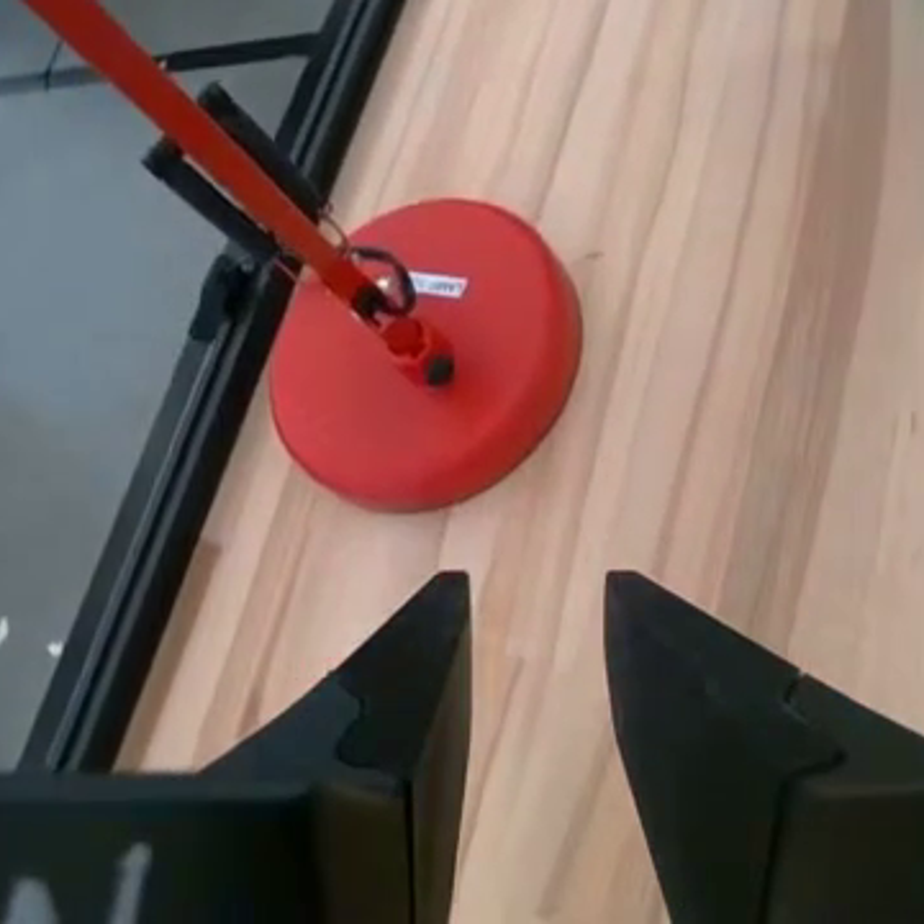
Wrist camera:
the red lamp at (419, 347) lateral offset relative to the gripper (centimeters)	left by 3
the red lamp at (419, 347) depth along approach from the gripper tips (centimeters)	23
